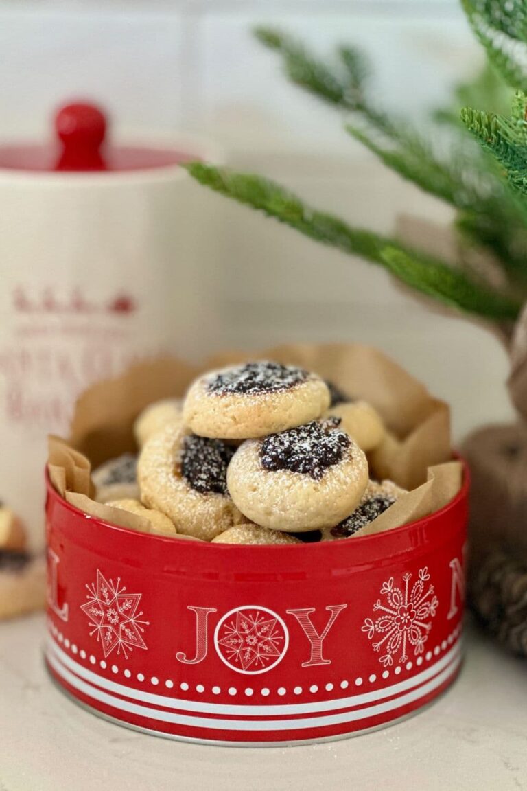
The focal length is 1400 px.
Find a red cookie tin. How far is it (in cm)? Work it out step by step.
Location: (254, 626)
Edges: (49, 629), (460, 626)
Span in pixels = √((460 − 49)² + (629 − 626)²) = 411 px
Physical span ≈ 14.3 cm
Distance from the camera = focal length × physical span ÷ span in pixels = 1400 × 14.3 ÷ 411 = 48.7 cm
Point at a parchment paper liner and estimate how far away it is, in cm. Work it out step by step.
Location: (326, 360)
Edges: (51, 439), (447, 426)
Span in pixels = √((447 − 51)² + (439 − 426)²) = 396 px
Physical span ≈ 16.3 cm
Distance from the camera = focal length × physical span ÷ span in pixels = 1400 × 16.3 ÷ 396 = 57.6 cm
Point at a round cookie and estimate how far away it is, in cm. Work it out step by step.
Location: (254, 400)
Edges: (183, 410), (329, 391)
Span in pixels = √((329 − 183)² + (410 − 391)²) = 147 px
Physical span ≈ 5.2 cm
Distance from the camera = focal length × physical span ÷ span in pixels = 1400 × 5.2 ÷ 147 = 49.5 cm
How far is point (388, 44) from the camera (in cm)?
67.8
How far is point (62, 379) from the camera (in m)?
0.573
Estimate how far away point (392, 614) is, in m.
0.490
